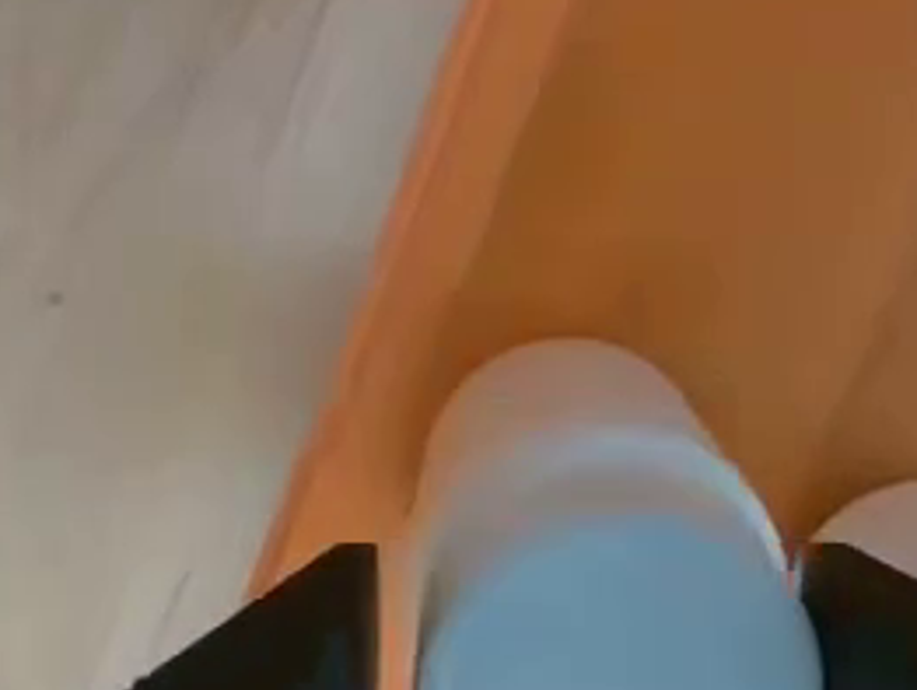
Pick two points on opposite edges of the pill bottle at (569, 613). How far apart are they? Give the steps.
Actual span ≈ 3.1 cm
Opposite edges: (419, 616), (800, 609)
Span in the image = √((800 - 419)² + (616 - 609)²) = 381 px
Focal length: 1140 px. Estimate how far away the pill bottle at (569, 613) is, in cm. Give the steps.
Distance = focal length · actual span / span in the image = 1140 · 3.1 / 381 = 9.3 cm
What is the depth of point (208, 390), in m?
0.164
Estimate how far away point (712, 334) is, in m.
0.164
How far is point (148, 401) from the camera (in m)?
0.165
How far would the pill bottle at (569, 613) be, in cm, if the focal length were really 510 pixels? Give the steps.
Distance = focal length · actual span / span in the image = 510 · 3.1 / 381 = 4.1 cm
